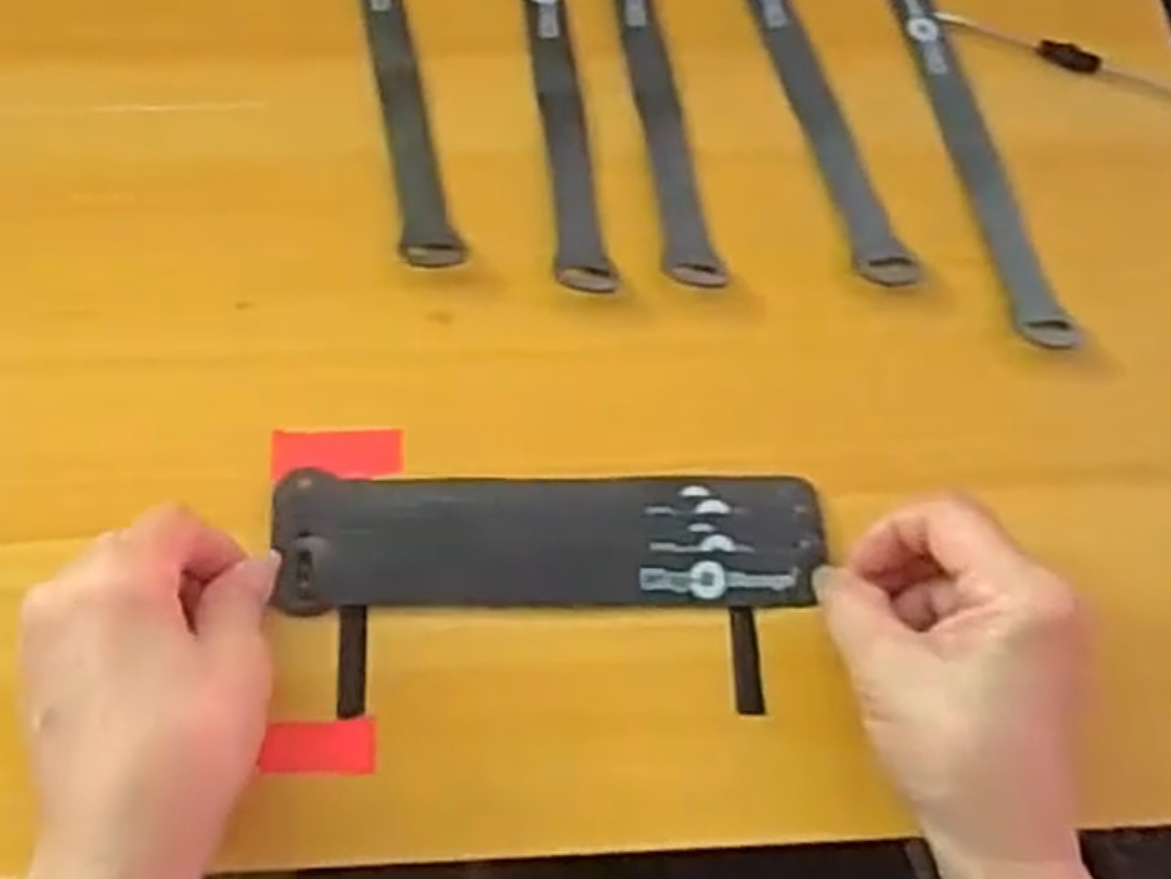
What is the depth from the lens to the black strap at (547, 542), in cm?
46.4
